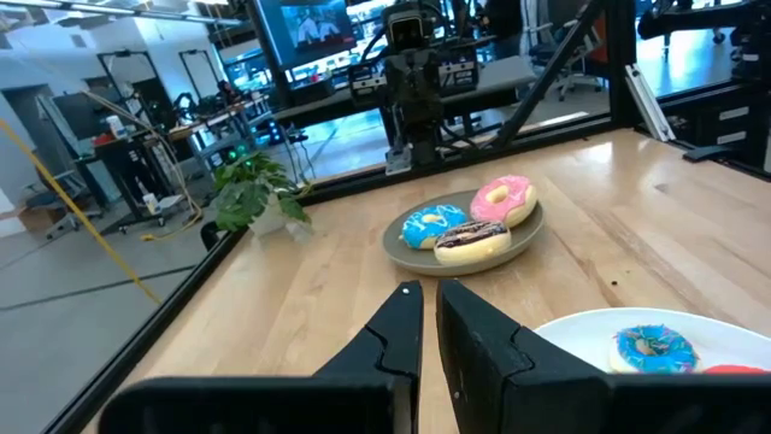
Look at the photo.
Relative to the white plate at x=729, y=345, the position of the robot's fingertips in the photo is higher.
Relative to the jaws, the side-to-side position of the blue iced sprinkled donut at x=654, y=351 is 16cm to the right.
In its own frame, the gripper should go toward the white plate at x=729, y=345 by 20cm to the right and 10cm down.
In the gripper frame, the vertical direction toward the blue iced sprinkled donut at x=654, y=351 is down.
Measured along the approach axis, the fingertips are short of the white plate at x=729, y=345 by 10cm.
